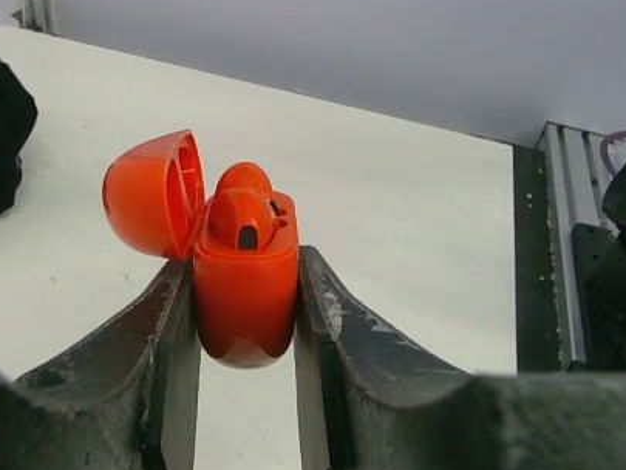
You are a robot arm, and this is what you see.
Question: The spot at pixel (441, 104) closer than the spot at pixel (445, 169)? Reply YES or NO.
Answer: NO

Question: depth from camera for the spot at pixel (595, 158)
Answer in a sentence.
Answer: From where the picture was taken, the spot at pixel (595, 158) is about 73.1 cm away.

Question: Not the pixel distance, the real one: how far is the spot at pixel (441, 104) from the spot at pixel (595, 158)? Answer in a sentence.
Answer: The distance separating the spot at pixel (441, 104) and the spot at pixel (595, 158) is roughly 19.3 cm.

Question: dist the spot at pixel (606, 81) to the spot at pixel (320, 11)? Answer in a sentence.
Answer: A straight line from the spot at pixel (606, 81) to the spot at pixel (320, 11) would be 35.3 cm long.

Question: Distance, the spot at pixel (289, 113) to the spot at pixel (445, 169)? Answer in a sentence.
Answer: The Euclidean distance from the spot at pixel (289, 113) to the spot at pixel (445, 169) measures 19.1 cm.

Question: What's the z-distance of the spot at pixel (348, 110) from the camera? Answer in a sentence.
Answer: By my estimate, the spot at pixel (348, 110) is 73.3 cm from the camera.

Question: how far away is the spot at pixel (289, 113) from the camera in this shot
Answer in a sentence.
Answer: From the viewpoint of this photo, the spot at pixel (289, 113) is 71.1 cm away.

